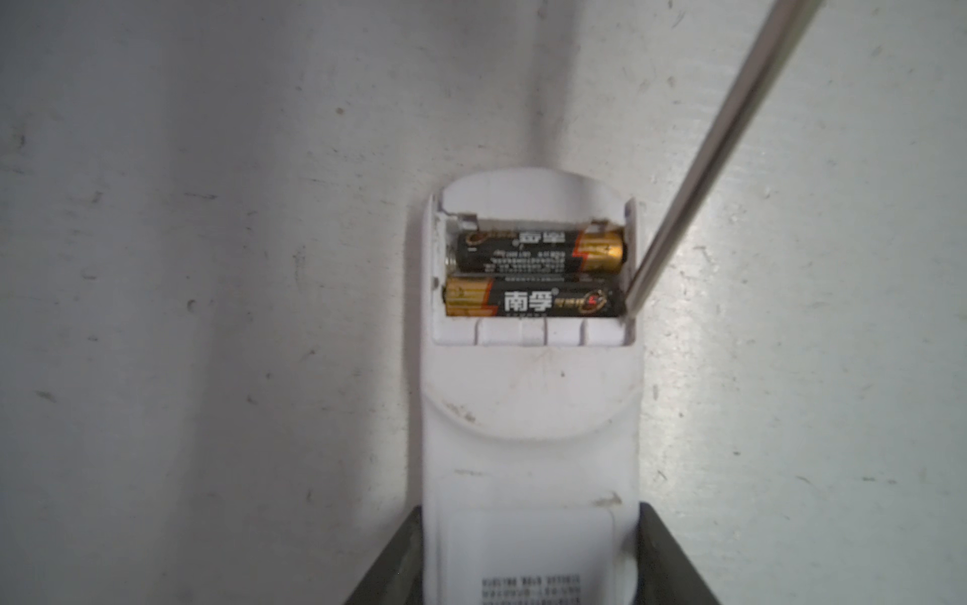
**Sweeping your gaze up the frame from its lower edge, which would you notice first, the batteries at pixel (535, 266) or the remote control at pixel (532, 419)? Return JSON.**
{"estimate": "the remote control"}

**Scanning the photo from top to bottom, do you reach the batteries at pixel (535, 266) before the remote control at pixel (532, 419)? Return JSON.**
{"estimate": "yes"}

